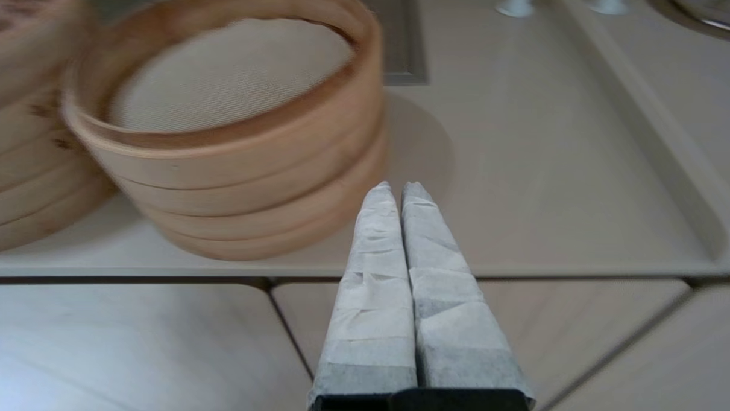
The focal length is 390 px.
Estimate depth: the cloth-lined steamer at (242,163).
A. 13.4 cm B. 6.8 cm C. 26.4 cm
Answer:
C. 26.4 cm
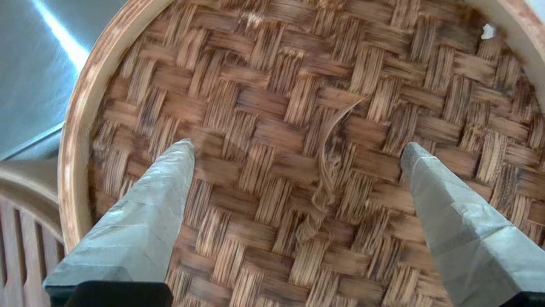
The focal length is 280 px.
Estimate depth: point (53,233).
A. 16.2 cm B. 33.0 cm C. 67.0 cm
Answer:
A. 16.2 cm
